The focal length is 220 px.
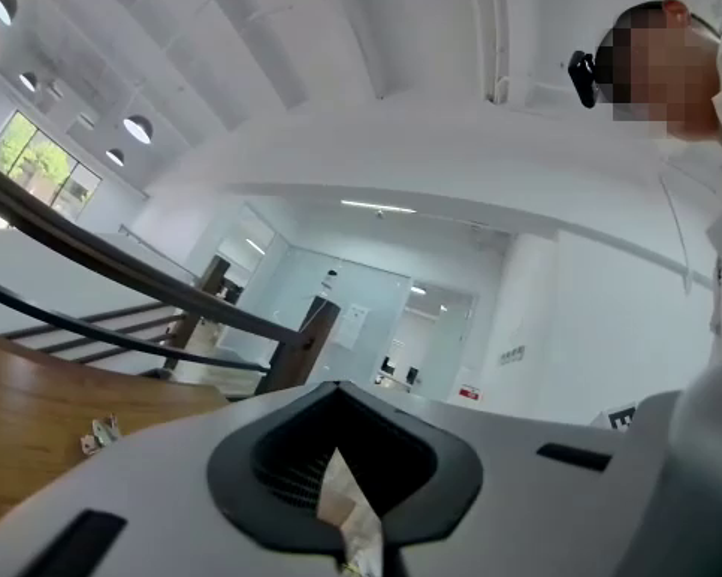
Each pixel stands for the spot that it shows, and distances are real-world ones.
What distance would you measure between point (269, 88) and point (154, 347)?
354.8 centimetres

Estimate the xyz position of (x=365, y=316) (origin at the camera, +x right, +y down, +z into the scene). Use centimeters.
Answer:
(7.0, 41.2, 334.6)

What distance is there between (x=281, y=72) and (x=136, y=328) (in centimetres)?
344.4

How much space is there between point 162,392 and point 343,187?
171.2cm

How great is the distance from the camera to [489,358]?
2172 mm

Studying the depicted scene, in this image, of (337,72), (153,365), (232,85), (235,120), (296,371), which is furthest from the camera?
(235,120)

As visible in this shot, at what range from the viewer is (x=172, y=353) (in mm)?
610

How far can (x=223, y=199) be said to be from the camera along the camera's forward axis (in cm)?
274.9

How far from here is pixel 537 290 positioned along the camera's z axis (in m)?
1.436

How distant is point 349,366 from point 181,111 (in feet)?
17.814

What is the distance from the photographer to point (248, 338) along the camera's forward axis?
343.0 cm

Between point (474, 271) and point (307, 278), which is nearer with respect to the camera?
point (474, 271)

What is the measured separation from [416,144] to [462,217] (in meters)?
0.721

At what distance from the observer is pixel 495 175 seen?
1.298 metres

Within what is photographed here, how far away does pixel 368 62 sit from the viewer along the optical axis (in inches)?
64.30

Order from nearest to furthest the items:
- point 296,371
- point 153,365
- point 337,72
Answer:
1. point 296,371
2. point 153,365
3. point 337,72

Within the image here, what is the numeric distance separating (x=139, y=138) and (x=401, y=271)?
444.0 centimetres

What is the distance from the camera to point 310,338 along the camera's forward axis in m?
1.360

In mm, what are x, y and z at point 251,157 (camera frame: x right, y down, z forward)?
(-1367, -1671, 2379)

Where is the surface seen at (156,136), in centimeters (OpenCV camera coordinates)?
(-468.2, -349.5, 326.7)

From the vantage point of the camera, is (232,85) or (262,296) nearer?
(232,85)

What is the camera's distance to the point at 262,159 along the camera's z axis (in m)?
2.265
